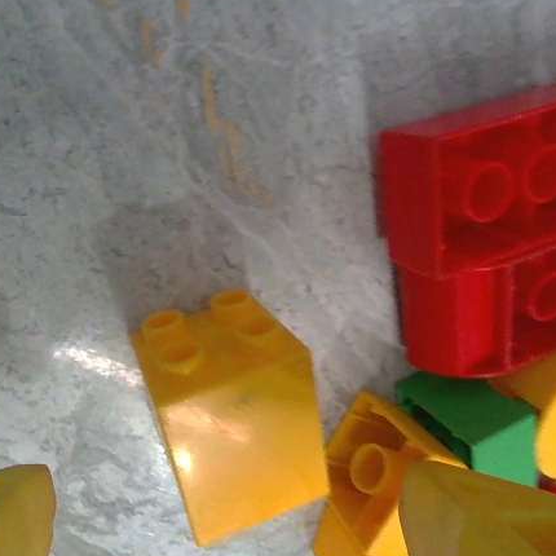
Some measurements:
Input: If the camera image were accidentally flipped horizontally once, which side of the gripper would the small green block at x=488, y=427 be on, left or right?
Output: Left
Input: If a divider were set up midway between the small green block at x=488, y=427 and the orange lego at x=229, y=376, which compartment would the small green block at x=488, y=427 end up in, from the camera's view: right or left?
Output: Right
